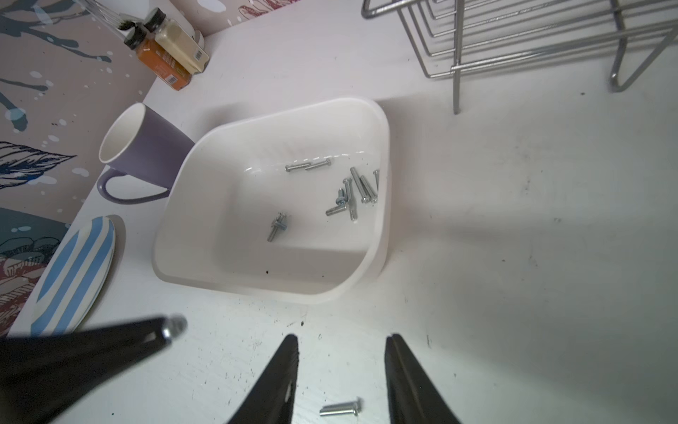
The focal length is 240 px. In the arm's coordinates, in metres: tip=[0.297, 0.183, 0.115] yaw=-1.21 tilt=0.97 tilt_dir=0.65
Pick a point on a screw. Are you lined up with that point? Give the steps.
Screw: pixel (176, 327)
Spot straight below the gripper: (393, 340)
Offset right in the picture ≈ -0.071 m
Offset up in the picture ≈ 0.005 m
Picture right, in the arm's axes = (cos(yaw), sin(yaw)) = (cos(-1.21), sin(-1.21)) = (0.353, -0.936)
Picture up, in the arm's axes = (-sin(yaw), cos(yaw)) = (0.936, 0.353)
Move = offset right × picture right + offset up × picture up = -0.071 × (0.353, -0.936) + 0.005 × (0.936, 0.353) = (-0.020, 0.068) m
Target = tip + move = (0.297, 0.183) + (-0.020, 0.068) = (0.277, 0.251) m
Distance to move = √((-0.020)² + 0.068²) = 0.071 m
Lined up (within 0.02 m)? 0.071 ≥ 0.02, so no
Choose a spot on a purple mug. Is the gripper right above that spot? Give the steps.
Purple mug: pixel (142, 147)
Spot straight below the gripper: (393, 340)
Offset right in the picture ≈ -0.258 m
Offset up in the picture ≈ 0.183 m
Picture right, in the arm's axes = (cos(yaw), sin(yaw)) = (cos(-1.21), sin(-1.21)) = (0.353, -0.936)
Picture up, in the arm's axes = (-sin(yaw), cos(yaw)) = (0.936, 0.353)
Move = offset right × picture right + offset up × picture up = -0.258 × (0.353, -0.936) + 0.183 × (0.936, 0.353) = (0.080, 0.306) m
Target = tip + move = (0.297, 0.183) + (0.080, 0.306) = (0.377, 0.489) m
Distance to move = √(0.080² + 0.306²) = 0.316 m
Lined up (within 0.02 m)? 0.316 ≥ 0.02, so no
